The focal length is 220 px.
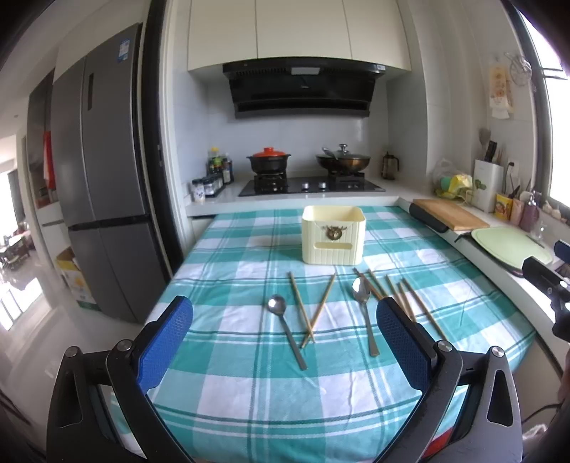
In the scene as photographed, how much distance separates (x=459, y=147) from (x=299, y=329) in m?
1.226

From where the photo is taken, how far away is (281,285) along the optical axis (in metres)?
0.508

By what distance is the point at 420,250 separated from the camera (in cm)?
59.7

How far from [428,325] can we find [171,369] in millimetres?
482

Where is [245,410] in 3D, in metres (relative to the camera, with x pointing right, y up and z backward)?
(-0.052, -0.243, -0.231)

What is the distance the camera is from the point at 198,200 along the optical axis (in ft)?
3.329

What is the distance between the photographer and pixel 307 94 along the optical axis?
44.58 inches

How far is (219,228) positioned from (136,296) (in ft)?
2.733

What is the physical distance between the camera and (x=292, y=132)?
137.1 centimetres

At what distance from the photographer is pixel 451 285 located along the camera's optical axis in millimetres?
430

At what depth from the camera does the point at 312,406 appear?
0.768 ft

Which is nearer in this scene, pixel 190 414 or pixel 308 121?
pixel 190 414

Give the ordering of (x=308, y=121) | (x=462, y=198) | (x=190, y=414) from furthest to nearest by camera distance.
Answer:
(x=308, y=121), (x=462, y=198), (x=190, y=414)

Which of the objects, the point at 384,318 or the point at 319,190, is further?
the point at 319,190

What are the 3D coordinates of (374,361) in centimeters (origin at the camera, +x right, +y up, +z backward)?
(14.9, -20.4, -29.4)

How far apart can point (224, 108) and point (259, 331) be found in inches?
56.18

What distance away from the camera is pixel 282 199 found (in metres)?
0.967

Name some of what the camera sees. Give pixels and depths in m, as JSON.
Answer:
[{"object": "table", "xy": [250, 398], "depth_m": 0.251}]
